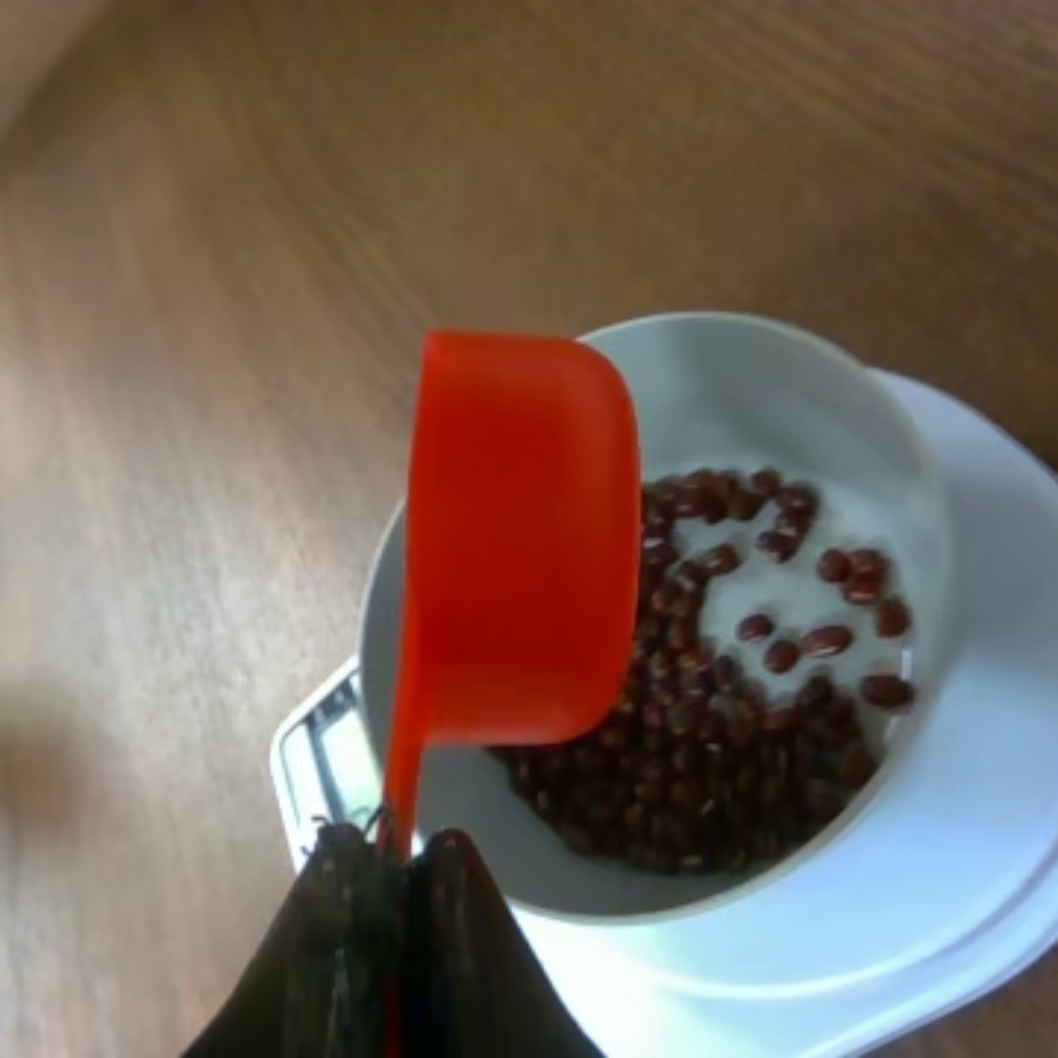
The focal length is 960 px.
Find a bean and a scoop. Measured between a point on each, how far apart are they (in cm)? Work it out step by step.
Bean: at (827, 642), depth ≈ 19.1 cm
Scoop: at (527, 468), depth ≈ 10.4 cm
Gap across the image ≈ 7.7 cm
Depth gap = 19.1 - 10.4 = 8.7 cm
Straight-line distance = sqrt(gap across the image^2 + depth gap^2) = sqrt(7.7^2 + 8.7^2) = 11.6 cm
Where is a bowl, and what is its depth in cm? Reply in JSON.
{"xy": [756, 398], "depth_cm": 19.8}
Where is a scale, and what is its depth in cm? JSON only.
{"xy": [803, 971], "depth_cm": 17.9}
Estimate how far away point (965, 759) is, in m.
0.17
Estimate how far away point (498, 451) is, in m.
0.10
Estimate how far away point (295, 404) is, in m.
0.41
